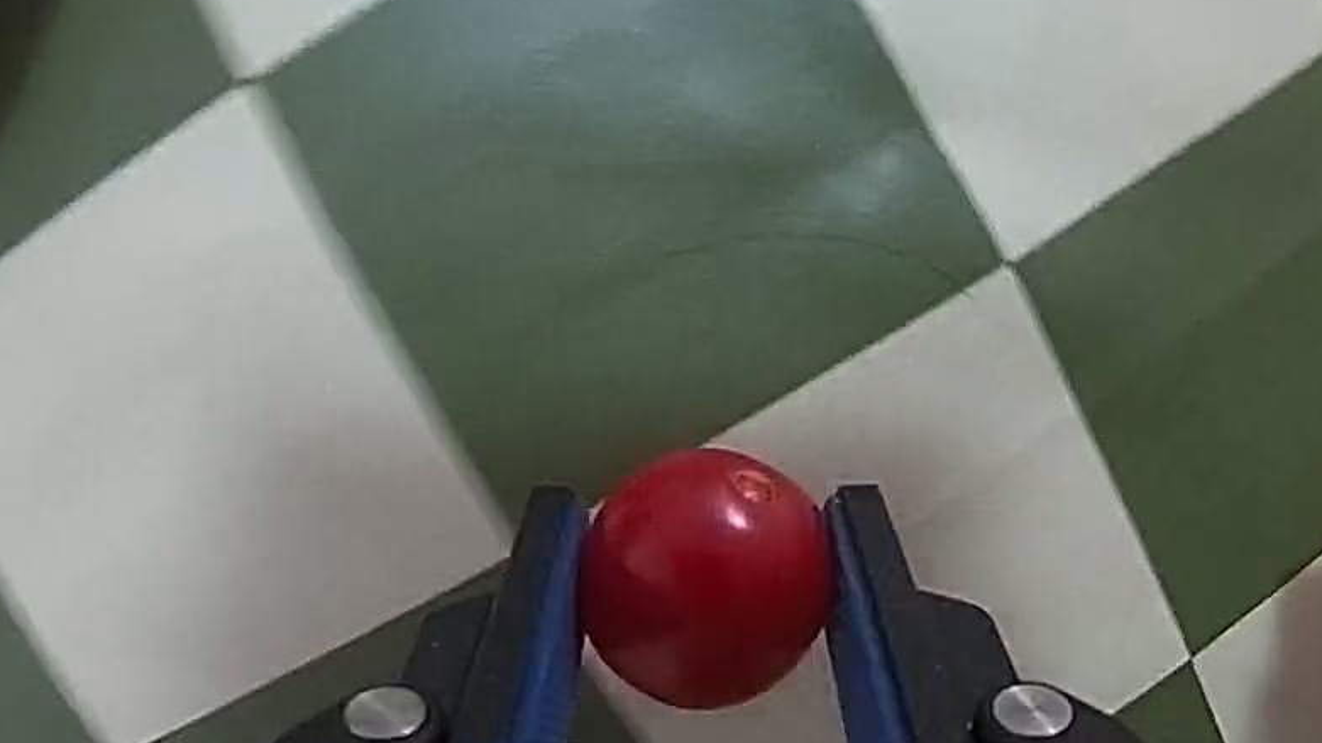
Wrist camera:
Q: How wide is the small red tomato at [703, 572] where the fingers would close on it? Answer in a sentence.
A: Edge to edge, the small red tomato at [703, 572] spans 2.8 cm.
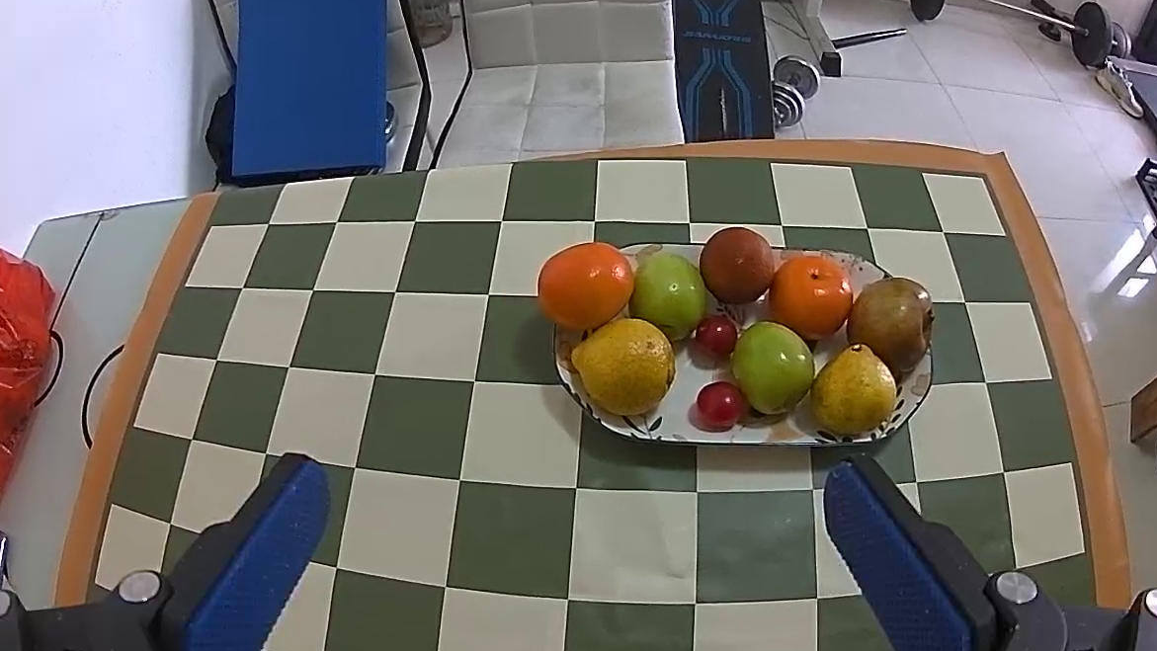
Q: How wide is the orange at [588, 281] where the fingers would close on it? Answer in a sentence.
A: Edge to edge, the orange at [588, 281] spans 6.3 cm.
